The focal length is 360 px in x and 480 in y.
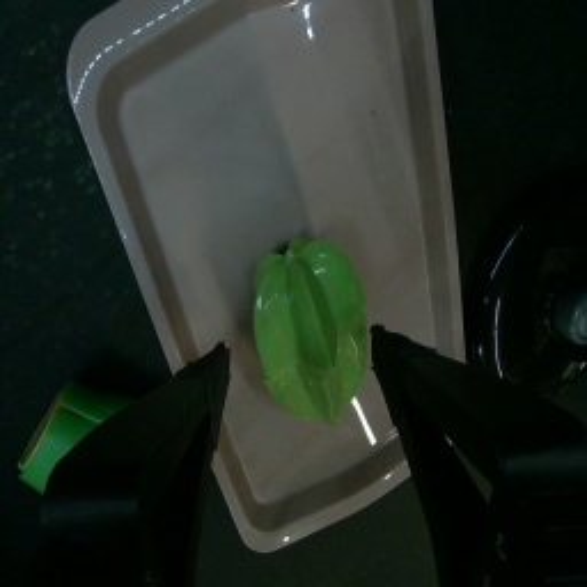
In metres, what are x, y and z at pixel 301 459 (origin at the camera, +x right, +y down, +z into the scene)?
(0.004, 0.075, 0.220)

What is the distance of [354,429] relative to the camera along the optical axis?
22.1 centimetres

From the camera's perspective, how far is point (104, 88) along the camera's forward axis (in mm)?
145

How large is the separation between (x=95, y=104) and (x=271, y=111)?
0.073 metres

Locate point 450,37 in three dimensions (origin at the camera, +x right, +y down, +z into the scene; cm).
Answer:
(7.4, -9.2, 16.9)

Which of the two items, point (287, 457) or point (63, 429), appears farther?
point (287, 457)

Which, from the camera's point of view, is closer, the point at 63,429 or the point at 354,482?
the point at 63,429

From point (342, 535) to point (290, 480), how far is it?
2.17 inches

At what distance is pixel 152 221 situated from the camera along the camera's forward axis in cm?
16.4

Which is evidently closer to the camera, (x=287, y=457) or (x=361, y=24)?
(x=361, y=24)

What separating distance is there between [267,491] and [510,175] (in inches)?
7.68

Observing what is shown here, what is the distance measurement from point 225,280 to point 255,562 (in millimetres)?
149

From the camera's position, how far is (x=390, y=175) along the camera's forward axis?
0.593 feet

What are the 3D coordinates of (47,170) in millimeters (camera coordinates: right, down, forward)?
(-106, -40, 153)

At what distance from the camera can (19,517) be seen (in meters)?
0.193

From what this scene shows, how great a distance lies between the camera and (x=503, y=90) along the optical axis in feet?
0.594

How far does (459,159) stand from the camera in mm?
185

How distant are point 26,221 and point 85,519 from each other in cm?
13.0

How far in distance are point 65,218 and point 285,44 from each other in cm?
11.3

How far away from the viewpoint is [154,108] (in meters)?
0.154

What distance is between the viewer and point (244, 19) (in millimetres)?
151
